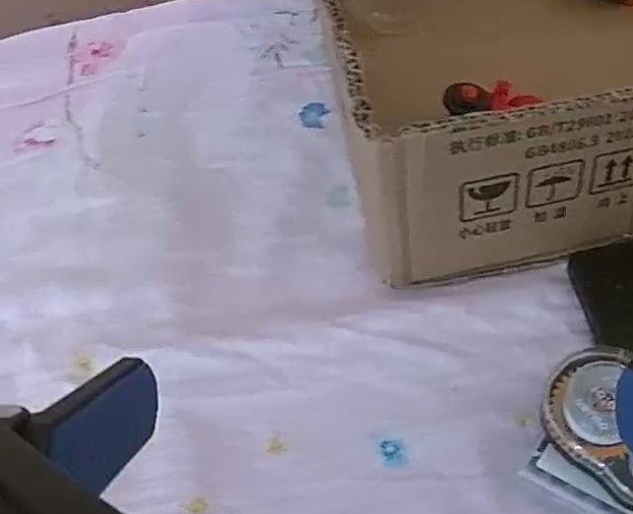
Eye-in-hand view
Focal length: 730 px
From the viewpoint of this shot, is the surface at (x=63, y=83) under 20 cm away? True or false?

false

The surface at (x=180, y=173) vs the surface at (x=462, y=317): is the first one nearer the camera? True or false?

false

Is the surface at (x=500, y=328) more in the foreground than the surface at (x=78, y=221)? True or false?

true

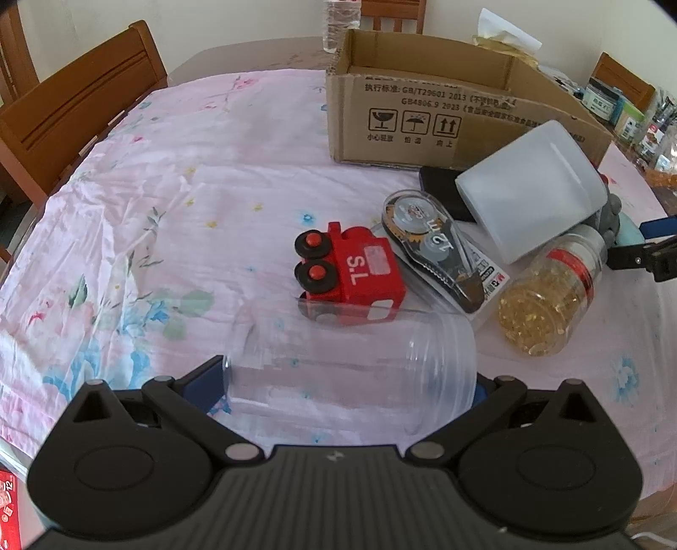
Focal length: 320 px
From the viewpoint of this shot, is the surface at (x=114, y=351) under 9 cm away? True or false?

false

The surface at (x=474, y=322) vs the surface at (x=141, y=113): is the first one nearer the camera? True or false?

true

Is the surface at (x=184, y=112) more in the foreground than the surface at (x=538, y=232)? True or false?

false

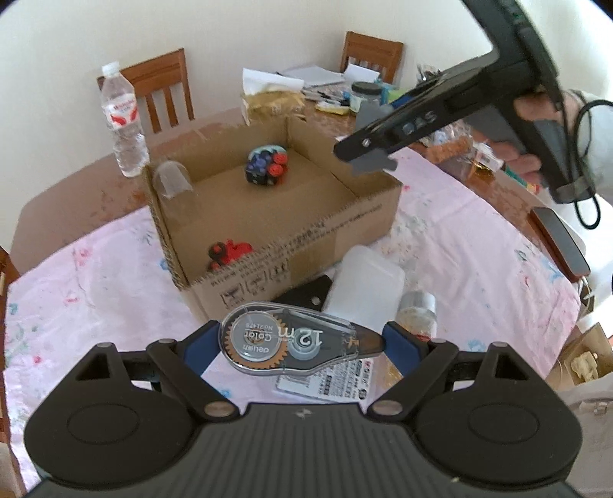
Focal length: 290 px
From the viewpoint of this shot, is the surface at (x=464, y=356) under 6.1 cm away? True or false?

false

The surface at (x=464, y=45) vs the surface at (x=323, y=321): is the first one nearer the camera? True or false?

false

Is the surface at (x=171, y=345) more in the foreground than the surface at (x=508, y=234)? True or false?

true

